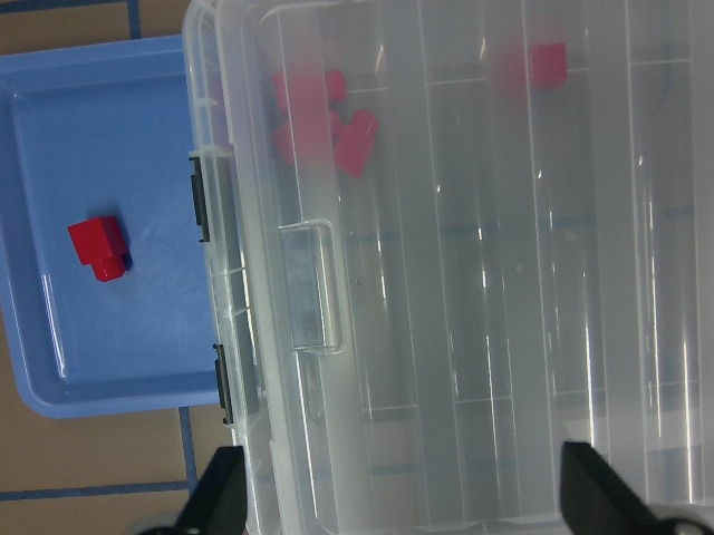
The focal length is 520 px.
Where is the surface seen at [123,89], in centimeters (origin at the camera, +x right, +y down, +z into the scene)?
(-21.6, -16.4, 47.1)

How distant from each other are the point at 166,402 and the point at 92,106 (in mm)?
283

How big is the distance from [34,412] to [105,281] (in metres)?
0.160

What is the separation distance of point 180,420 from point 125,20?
1.238 ft

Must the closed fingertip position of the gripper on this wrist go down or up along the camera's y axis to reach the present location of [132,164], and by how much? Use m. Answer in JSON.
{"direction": "up", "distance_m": 0.155}

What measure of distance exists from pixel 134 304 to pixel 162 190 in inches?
4.47

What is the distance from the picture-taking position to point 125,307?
1.630ft

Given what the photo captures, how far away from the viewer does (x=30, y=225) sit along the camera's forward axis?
486 mm

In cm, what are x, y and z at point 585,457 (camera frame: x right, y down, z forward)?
(5.8, 4.9, 13.3)

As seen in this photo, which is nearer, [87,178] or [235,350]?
[235,350]

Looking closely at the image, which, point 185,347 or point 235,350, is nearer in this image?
point 235,350

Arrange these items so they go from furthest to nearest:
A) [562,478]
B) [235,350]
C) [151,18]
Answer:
1. [151,18]
2. [235,350]
3. [562,478]

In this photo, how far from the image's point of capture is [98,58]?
1.457 ft

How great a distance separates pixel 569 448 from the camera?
5.49 inches

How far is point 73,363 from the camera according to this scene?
50.4 centimetres

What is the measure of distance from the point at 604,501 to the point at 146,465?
0.501 metres

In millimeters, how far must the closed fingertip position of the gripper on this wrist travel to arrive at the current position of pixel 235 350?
174

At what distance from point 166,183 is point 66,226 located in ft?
0.346

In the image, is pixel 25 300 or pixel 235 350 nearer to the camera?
pixel 235 350

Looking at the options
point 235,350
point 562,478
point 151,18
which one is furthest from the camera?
point 151,18

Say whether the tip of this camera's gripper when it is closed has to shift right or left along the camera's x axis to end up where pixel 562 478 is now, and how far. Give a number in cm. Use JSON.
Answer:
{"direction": "right", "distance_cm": 4.4}

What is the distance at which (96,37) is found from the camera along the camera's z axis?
0.467m

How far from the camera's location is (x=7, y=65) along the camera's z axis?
1.460 feet

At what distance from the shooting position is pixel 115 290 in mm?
495

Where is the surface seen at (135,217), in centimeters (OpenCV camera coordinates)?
(-21.1, -4.9, 48.6)

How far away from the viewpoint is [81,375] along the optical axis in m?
0.505

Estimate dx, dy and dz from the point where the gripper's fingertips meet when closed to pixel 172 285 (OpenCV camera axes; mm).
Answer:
(-191, -42, 333)
